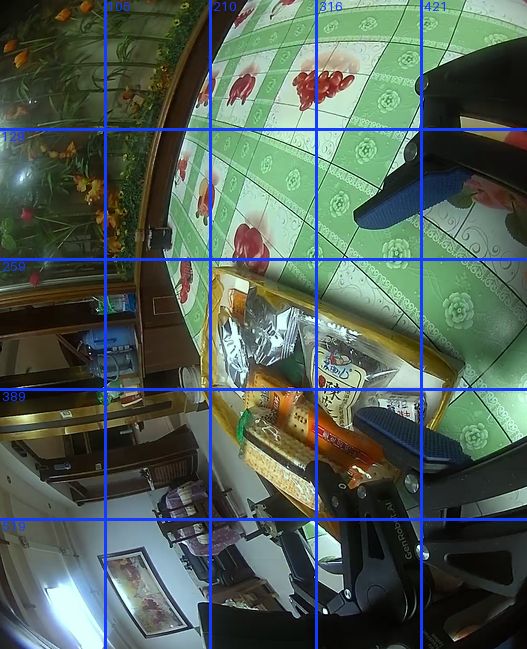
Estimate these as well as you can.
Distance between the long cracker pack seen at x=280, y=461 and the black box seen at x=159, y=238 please 58.6 cm
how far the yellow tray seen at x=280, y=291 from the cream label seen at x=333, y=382 8.6 cm
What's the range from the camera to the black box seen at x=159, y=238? 60.2 cm
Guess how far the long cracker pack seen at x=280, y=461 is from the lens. 18.9 cm
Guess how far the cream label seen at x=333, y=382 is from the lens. 16.9 cm
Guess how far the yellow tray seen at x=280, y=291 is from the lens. 21.5 cm
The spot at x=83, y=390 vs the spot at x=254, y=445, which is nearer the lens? the spot at x=254, y=445
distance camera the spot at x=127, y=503 343.3 cm
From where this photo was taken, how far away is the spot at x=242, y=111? 30.3 cm
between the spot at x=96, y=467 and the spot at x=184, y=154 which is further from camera the spot at x=96, y=467
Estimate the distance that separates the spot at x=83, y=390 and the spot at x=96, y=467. 182.6 cm
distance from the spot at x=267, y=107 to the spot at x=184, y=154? 33.7 cm
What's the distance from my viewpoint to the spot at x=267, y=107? 25.2 cm
